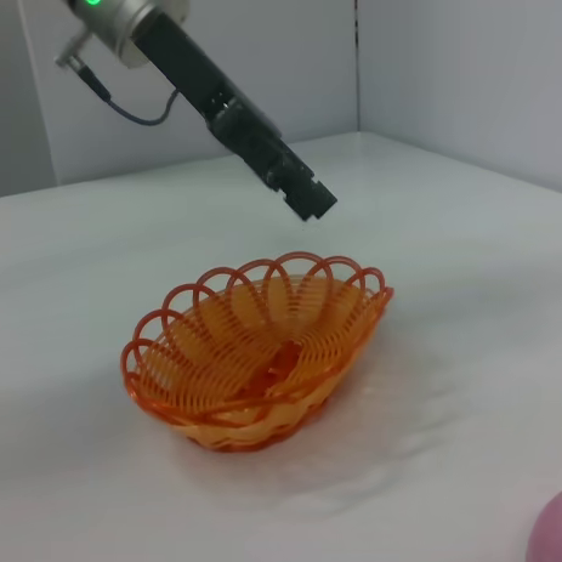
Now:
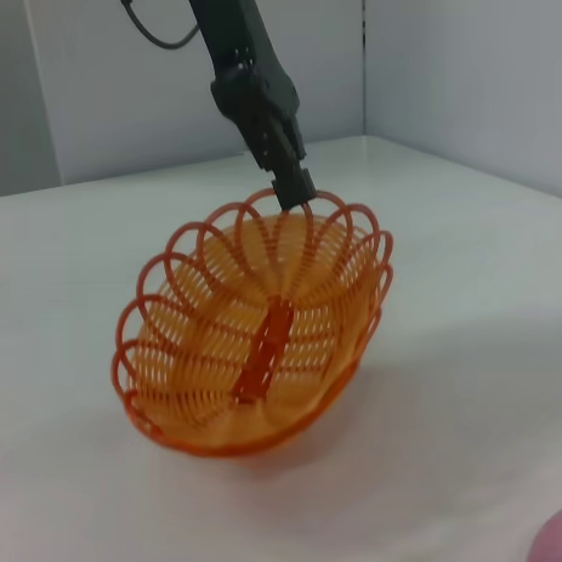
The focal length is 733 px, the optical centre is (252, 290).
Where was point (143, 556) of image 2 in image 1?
[150, 546]
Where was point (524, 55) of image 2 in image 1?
[517, 49]
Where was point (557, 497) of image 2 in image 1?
[557, 481]
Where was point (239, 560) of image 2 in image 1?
[245, 548]
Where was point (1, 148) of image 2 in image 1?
out of view
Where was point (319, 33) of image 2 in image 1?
[313, 31]
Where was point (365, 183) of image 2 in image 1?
[361, 179]
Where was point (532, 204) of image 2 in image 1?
[527, 197]
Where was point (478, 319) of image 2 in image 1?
[476, 310]
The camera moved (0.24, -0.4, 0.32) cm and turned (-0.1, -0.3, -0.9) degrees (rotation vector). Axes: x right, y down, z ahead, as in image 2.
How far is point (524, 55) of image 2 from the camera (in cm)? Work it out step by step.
In image 1: (517, 49)
Lens distortion: small
Without the rotation = (517, 49) rotated by (0.1, 0.3, 0.9) degrees = (525, 51)
Parallax in y = 51 - 55 = -4 px, too small to triangulate
Depth by eye ≈ 69.0 cm
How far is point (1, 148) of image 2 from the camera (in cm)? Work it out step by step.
In image 1: out of view, so can't triangulate
Depth by eye ≈ 108.5 cm
